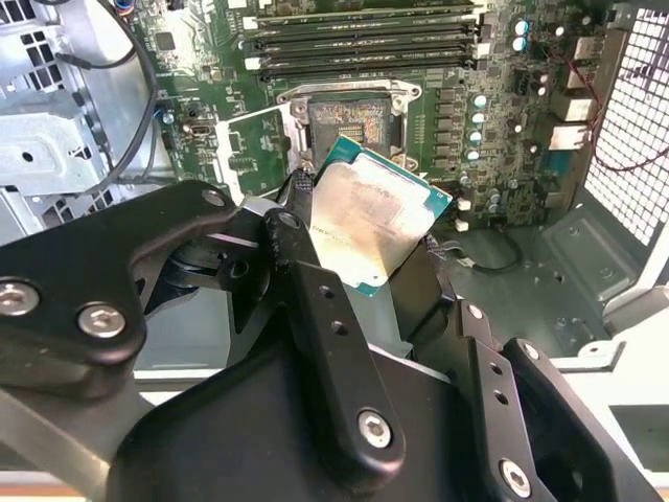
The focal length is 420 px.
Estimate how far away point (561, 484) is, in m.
0.086
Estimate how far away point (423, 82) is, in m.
0.288
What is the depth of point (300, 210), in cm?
12.6
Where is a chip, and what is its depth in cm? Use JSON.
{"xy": [163, 37], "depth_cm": 27.5}
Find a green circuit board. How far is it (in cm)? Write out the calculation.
Location: (431, 83)
Edges: (163, 113), (550, 113)
Size in pixels = 550 − 163 = 387 px
Actual size ≈ 28.2 cm
Depth = focal length × actual size / size in pixels = 420 × 28.2 / 387 = 30.6 cm
